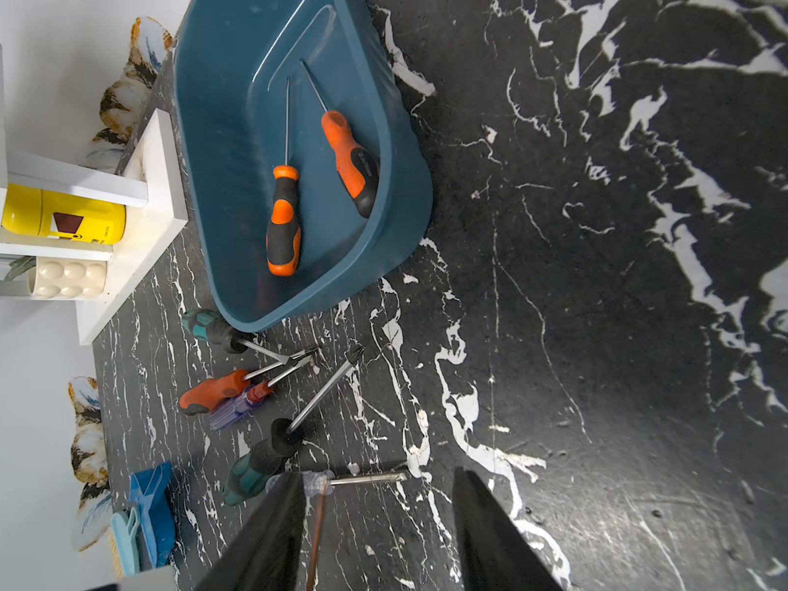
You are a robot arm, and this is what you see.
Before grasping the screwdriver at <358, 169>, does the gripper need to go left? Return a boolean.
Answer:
true
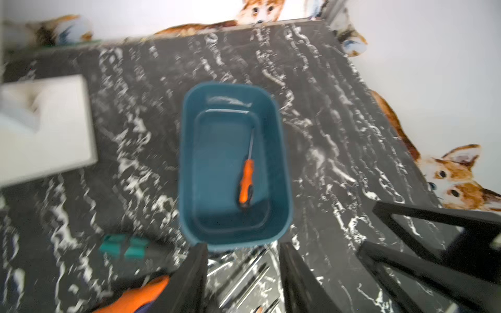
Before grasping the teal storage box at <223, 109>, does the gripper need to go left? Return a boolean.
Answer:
true
